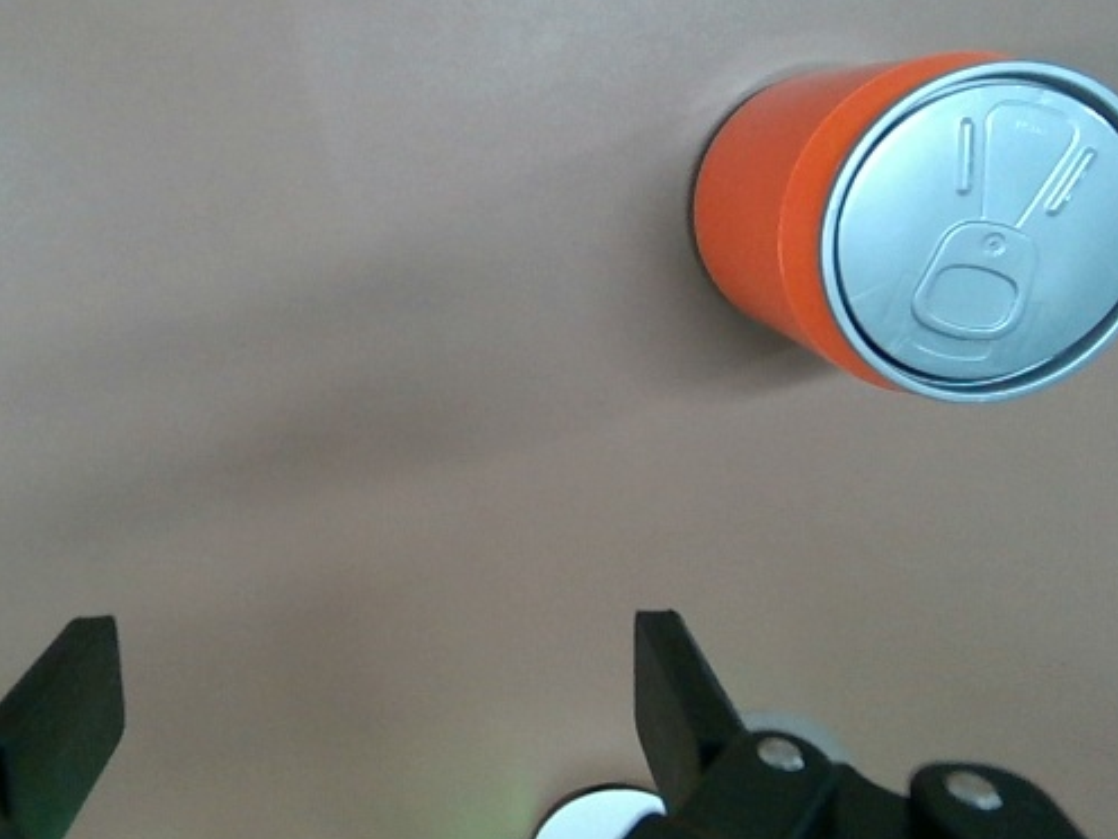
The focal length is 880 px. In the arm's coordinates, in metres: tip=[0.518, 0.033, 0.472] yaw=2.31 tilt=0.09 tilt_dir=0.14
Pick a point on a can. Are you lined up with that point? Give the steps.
Can: pixel (929, 219)
Going straight down, the gripper lands at: (447, 266)
Error right in the image: about 0.236 m
Error up in the image: about 0.050 m
Image right, in the arm's axes = (cos(yaw), sin(yaw)) = (cos(2.31), sin(2.31)) = (-0.674, 0.739)
Image up, in the arm's axes = (-sin(yaw), cos(yaw)) = (-0.739, -0.674)
Move = error right * image right + error up * image up = 0.236 * (-0.674, 0.739) + 0.050 * (-0.739, -0.674) = (-0.196, 0.141) m
New position = tip + move = (0.518, 0.033) + (-0.196, 0.141) = (0.322, 0.174) m
Length of the move = sqrt((-0.196)^2 + 0.141^2) = 0.241 m
Lined up (within 0.02 m)? 0.241 >= 0.02, so no
